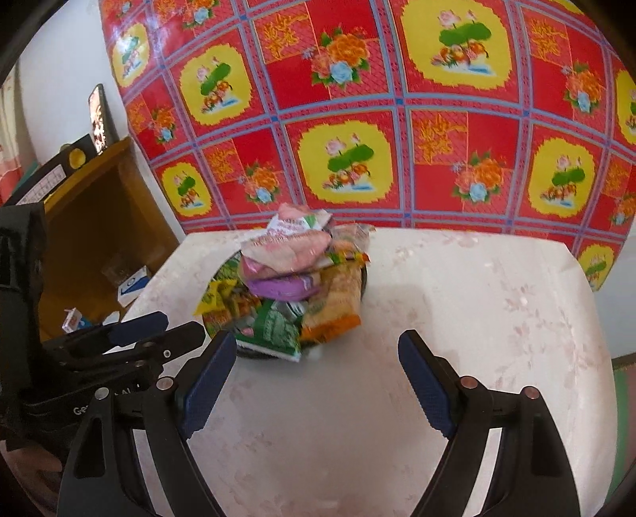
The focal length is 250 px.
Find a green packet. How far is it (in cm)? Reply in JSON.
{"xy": [270, 333], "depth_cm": 17.8}
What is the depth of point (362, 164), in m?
0.270
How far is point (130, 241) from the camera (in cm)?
49.8
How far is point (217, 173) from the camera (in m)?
0.340
